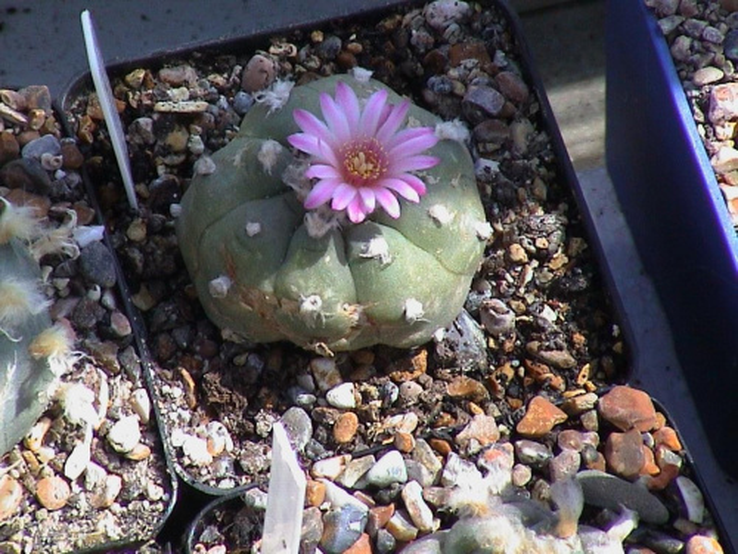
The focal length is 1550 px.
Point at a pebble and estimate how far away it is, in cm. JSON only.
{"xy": [622, 495], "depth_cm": 29.4}
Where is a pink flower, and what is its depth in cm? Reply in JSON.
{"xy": [362, 154], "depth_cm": 28.6}
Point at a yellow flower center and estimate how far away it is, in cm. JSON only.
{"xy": [365, 160], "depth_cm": 28.6}
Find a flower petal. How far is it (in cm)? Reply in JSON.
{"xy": [313, 148], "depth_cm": 27.7}
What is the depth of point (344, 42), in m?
0.348
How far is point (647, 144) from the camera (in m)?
0.346
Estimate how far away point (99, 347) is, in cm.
30.5
